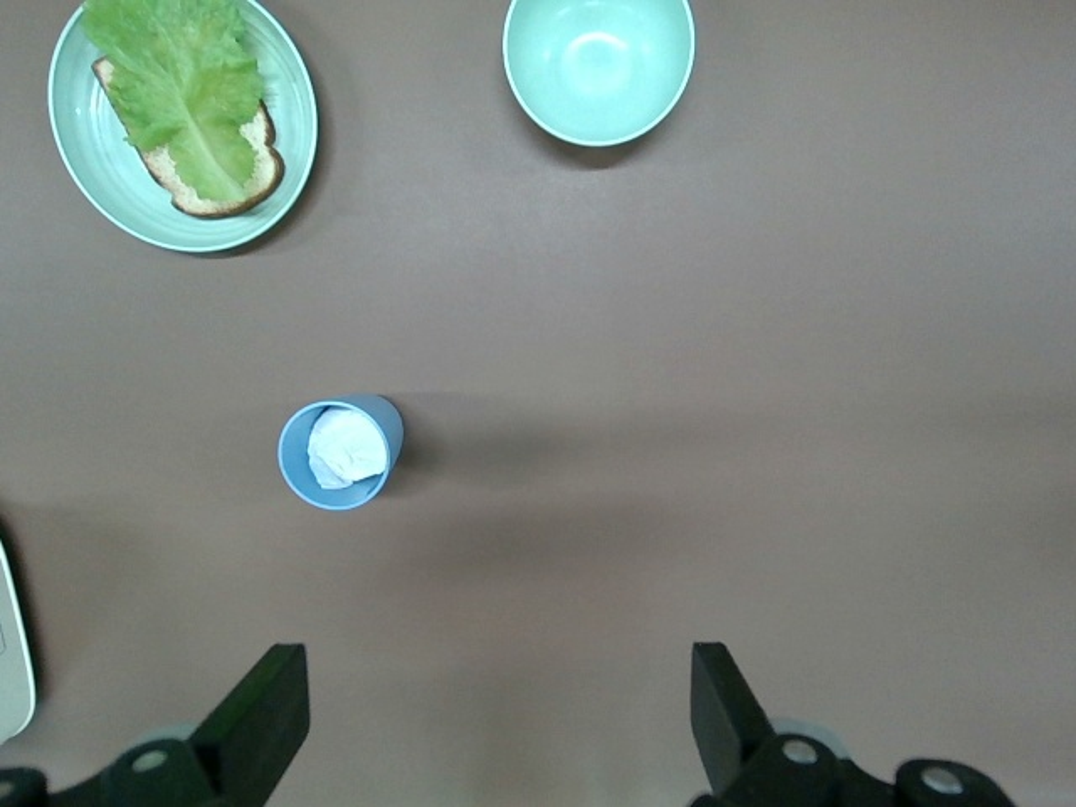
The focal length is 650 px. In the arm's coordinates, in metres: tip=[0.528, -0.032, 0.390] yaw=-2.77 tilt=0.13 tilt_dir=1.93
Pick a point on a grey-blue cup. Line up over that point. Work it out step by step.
Grey-blue cup: pixel (293, 458)
Where the gripper would land: (531, 386)
Offset right in the image ≈ -0.173 m
Offset up in the image ≈ -0.036 m
Image right, in the arm's axes = (cos(yaw), sin(yaw)) = (cos(-2.77), sin(-2.77)) = (-0.932, -0.363)
Image up, in the arm's axes = (-sin(yaw), cos(yaw)) = (0.363, -0.932)
Move = offset right · image right + offset up · image up = -0.173 · (-0.932, -0.363) + (-0.036) · (0.363, -0.932) = (0.148, 0.096) m
Target = tip + move = (0.528, -0.032) + (0.148, 0.096) = (0.676, 0.064) m
Distance to move = √(0.148² + 0.096²) = 0.176 m
Lined up already (within 0.02 m)? 0.176 ≥ 0.02, so no
